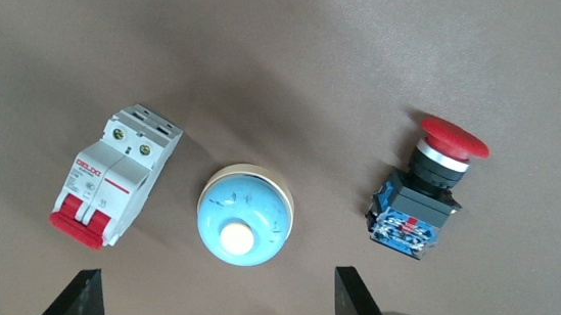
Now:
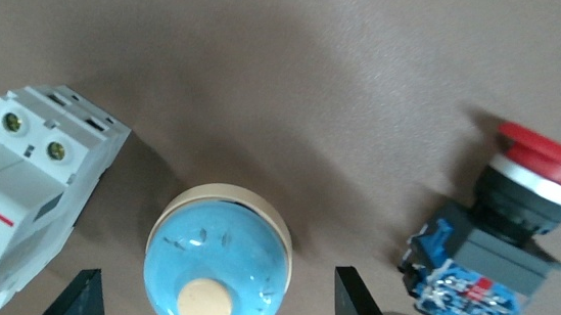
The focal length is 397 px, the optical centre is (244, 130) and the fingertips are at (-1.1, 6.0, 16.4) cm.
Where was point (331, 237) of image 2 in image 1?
[319, 196]
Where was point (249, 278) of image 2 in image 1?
[264, 222]
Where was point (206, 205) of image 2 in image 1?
[235, 178]
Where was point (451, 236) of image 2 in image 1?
[392, 192]
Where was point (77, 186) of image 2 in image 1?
[155, 169]
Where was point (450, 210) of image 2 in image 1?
[394, 175]
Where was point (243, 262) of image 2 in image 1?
[260, 213]
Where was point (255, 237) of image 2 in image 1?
[268, 198]
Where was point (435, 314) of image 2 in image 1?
[383, 241]
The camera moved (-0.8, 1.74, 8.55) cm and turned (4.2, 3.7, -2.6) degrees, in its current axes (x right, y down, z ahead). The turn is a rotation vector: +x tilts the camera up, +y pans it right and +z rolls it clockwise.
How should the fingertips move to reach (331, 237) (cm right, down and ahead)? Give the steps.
Match in image 1: (319, 196)
Lens distortion: small
With the camera's turn undone = (319, 196) rotated by (-4.2, -3.7, 2.6) degrees = (290, 228)
Shift in x = 290 - 331 = -41 px
Pixels from centre = 290 - 244 = 46 px
Depth = (focal length * move right - pixels from centre * move ahead) / shift = (397 * (-0.8) - 46 * 8.55) / (-41) = (-317.6 - 393.3) / (-41) = -710.9 / (-41) = 17.3 cm
Right of the camera = (x - centre x) * depth / focal length = (331 - 244) * 17.3 / 397 = 3.8 cm
Down from the camera = (y - centre y) * depth / focal length = (237 - 130) * 17.3 / 397 = 4.7 cm
From the fingertips = (right, down, depth) - fingertips = (3.8, 4.7, 17.3) - (-1.1, 6.0, 16.4) = (4.9, -1.3, 0.9) cm
Would closing now pinch that exact spot? maybe
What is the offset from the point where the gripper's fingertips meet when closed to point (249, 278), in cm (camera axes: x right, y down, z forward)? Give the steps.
Match in image 1: (264, 222)
Lens distortion: small
With the camera's turn undone = (264, 222) rotated by (-4.2, -3.7, 2.6) degrees = (234, 253)
Shift in y = 253 - 278 = -25 px
Pixels from centre = 253 - 130 = 123 px
Depth = (focal length * move down - pixels from centre * move ahead) / shift = (397 * 1.74 - 123 * 8.55) / (-25) = (690.78 - 1051.65) / (-25) = -360.87 / (-25) = 14.4 cm
Right of the camera = (x - centre x) * depth / focal length = (249 - 244) * 14.4 / 397 = 0.2 cm
Down from the camera = (y - centre y) * depth / focal length = (278 - 130) * 14.4 / 397 = 5.4 cm
From the fingertips = (right, down, depth) - fingertips = (0.2, 5.4, 14.4) - (-1.1, 6.0, 16.4) = (1.3, -0.6, -2.0) cm
Would closing now pinch that exact spot? yes
